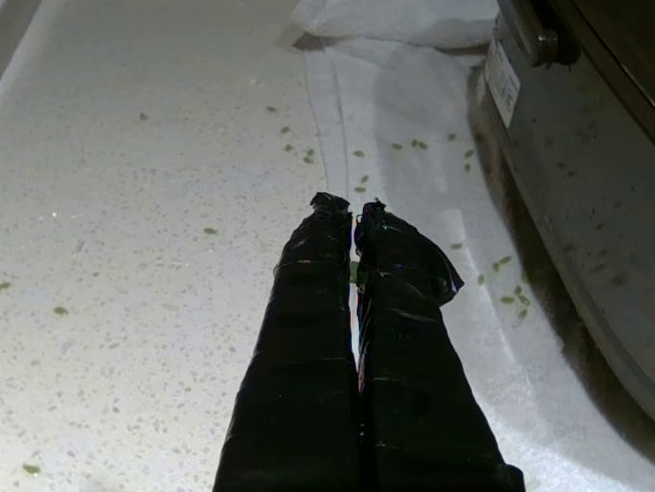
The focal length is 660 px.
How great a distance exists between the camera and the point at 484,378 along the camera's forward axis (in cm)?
35.7

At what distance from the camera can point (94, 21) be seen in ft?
1.97

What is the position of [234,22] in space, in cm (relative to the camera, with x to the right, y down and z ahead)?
(-8.5, -20.4, 61.1)

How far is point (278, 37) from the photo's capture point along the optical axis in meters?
0.59

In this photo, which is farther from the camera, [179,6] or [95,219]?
[179,6]

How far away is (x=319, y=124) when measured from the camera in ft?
1.67

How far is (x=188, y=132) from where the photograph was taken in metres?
0.50

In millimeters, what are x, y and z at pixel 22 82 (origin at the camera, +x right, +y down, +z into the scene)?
(-247, -133, 528)

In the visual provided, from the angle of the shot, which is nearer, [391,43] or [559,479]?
[559,479]

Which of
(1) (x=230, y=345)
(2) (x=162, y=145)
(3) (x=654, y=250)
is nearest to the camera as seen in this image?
(3) (x=654, y=250)

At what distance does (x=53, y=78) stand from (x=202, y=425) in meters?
0.35

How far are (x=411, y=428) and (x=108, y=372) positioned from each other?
0.973 feet

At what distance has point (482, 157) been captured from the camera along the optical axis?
1.601 ft

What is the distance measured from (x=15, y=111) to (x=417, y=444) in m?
0.51

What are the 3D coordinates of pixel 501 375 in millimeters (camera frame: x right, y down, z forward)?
(96, 71, 359)

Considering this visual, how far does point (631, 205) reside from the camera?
0.29 m

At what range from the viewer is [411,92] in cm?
53.8

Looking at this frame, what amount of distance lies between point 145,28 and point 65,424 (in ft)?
1.31

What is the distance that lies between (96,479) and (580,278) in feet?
0.83

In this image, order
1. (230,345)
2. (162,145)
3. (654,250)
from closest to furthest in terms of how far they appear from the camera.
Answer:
(654,250) → (230,345) → (162,145)

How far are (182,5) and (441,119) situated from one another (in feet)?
0.93

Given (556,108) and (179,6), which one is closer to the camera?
(556,108)

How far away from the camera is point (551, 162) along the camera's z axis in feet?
1.15
